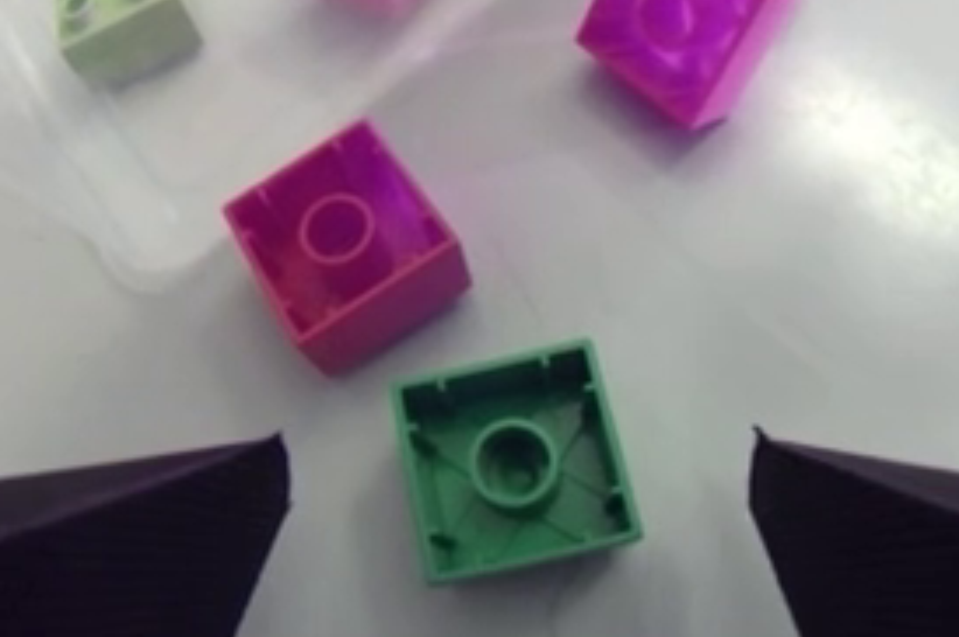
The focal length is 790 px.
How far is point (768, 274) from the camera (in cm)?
14.6
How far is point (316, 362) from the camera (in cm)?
13.1
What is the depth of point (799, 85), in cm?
16.3
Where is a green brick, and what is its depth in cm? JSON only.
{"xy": [523, 502], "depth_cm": 10.7}
